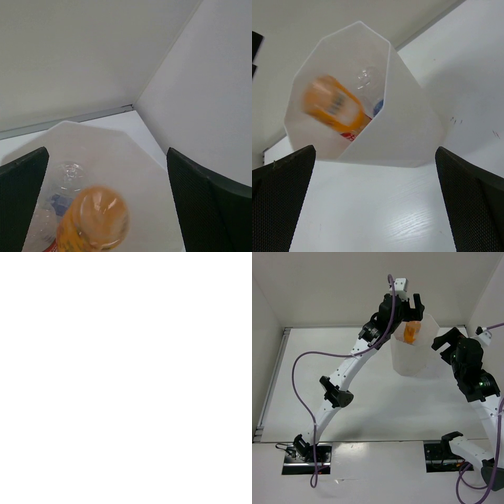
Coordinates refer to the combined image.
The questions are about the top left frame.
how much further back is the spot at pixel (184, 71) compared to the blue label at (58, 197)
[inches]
9.6 inches
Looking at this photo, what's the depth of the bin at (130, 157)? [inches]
12.1 inches
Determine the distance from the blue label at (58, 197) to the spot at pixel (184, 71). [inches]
18.3 inches
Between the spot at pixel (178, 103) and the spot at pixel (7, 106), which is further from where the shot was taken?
the spot at pixel (178, 103)
